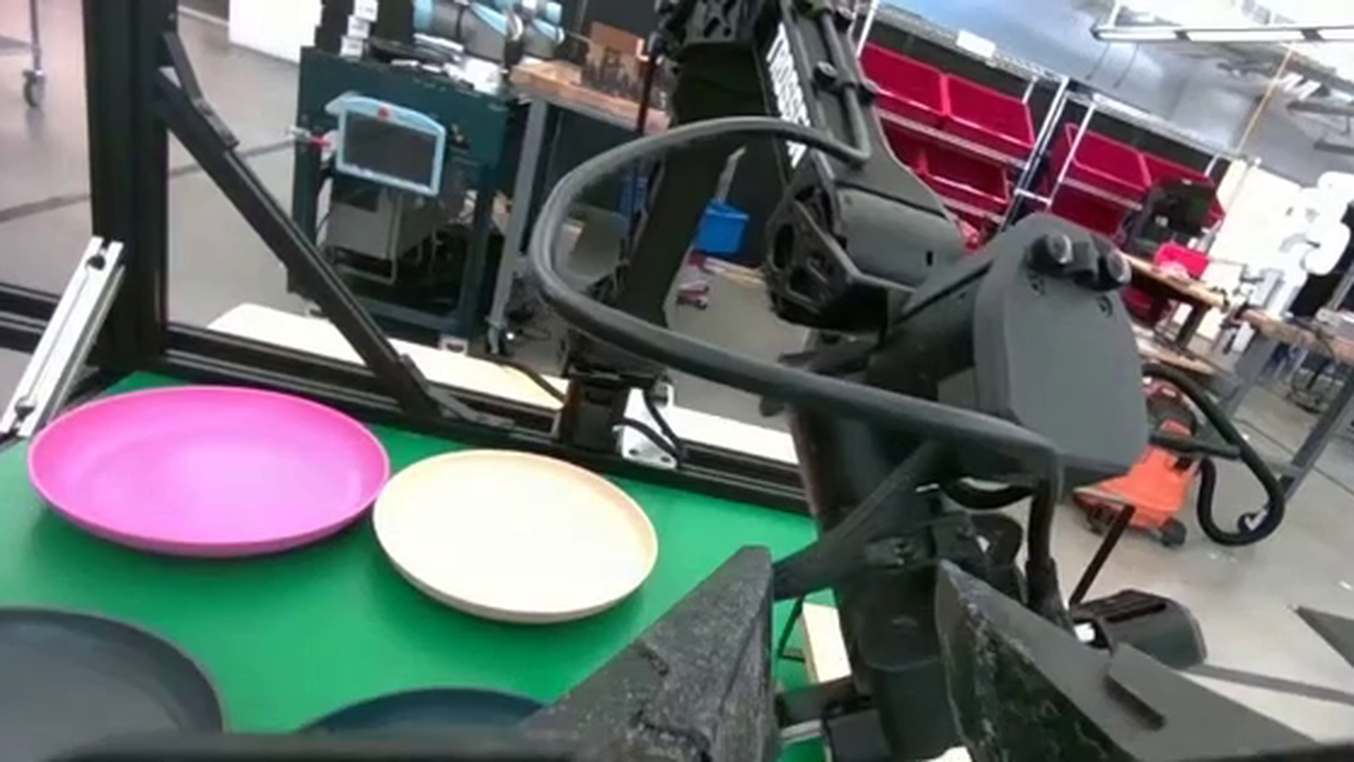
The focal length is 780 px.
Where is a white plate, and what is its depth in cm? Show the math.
Pixel: (518, 540)
Opposite edges: (376, 524), (656, 549)
Span in the image = √((656 - 376)² + (549 - 524)²) = 281 px
Physical span ≈ 18.5 cm
Depth = focal length · physical span / span in the image = 780 · 18.5 / 281 = 51.4 cm
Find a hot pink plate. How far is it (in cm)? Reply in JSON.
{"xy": [187, 470], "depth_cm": 50.9}
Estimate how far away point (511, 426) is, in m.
0.664
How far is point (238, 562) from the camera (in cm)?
45.9
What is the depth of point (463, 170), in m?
2.438
